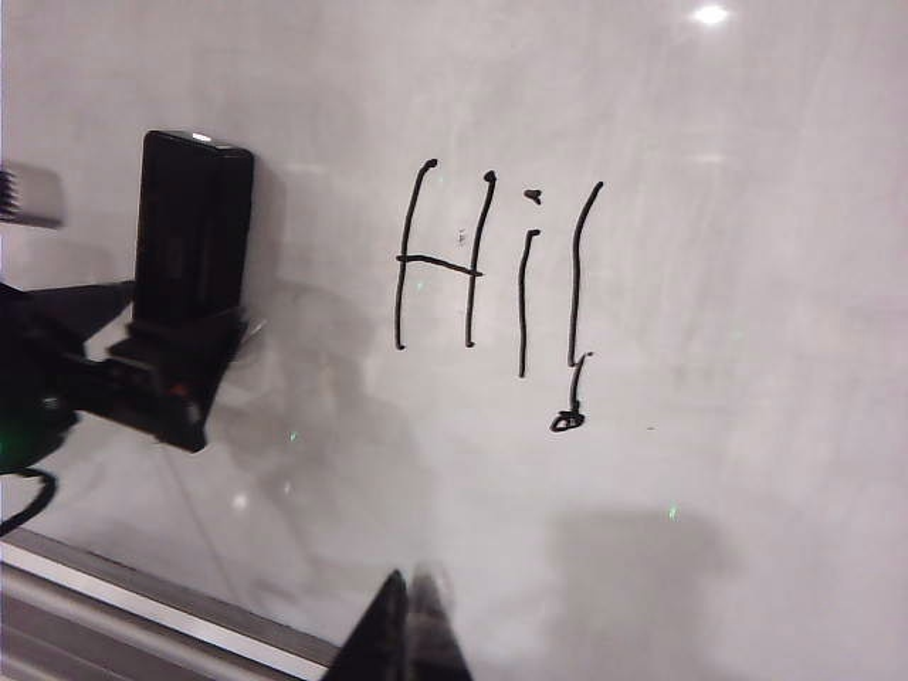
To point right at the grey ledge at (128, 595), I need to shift 22.6 cm left and 30.2 cm down.
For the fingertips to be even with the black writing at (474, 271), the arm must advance 22.3 cm.
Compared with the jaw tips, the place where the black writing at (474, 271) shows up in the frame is higher.
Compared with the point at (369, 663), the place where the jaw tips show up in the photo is higher.
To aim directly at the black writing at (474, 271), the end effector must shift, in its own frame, down.
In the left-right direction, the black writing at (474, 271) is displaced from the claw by 1.0 cm right.
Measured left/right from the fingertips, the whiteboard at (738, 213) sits 12.0 cm right.
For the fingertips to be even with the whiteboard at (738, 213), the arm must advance 19.8 cm.
